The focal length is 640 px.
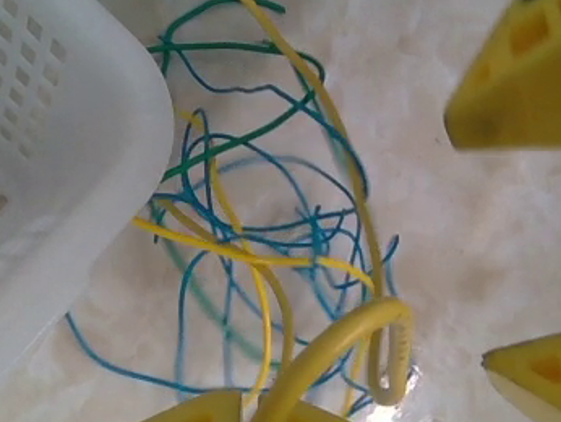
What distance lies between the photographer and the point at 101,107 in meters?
0.194

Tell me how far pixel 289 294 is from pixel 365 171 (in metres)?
0.077

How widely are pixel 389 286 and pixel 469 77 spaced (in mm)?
175

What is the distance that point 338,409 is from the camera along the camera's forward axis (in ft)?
0.976

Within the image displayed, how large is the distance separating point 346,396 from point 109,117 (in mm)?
178

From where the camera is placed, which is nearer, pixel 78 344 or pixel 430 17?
pixel 78 344

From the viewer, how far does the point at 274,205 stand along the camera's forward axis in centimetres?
30.9

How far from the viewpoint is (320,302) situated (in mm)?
306

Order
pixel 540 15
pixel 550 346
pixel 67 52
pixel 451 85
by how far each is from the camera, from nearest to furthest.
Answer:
pixel 550 346 < pixel 540 15 < pixel 67 52 < pixel 451 85

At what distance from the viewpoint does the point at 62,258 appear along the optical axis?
0.556 feet

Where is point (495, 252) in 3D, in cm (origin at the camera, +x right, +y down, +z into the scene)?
(11.4, 2.2, 34.7)

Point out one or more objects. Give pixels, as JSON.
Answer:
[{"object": "yellow cable", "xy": [329, 344]}]

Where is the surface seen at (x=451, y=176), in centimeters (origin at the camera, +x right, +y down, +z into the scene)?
(9.2, -1.9, 34.8)

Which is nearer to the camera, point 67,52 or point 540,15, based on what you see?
point 540,15

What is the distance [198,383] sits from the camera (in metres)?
0.278

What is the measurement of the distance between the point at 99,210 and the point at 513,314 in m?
0.245

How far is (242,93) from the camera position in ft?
1.039

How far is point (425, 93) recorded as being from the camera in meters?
0.355
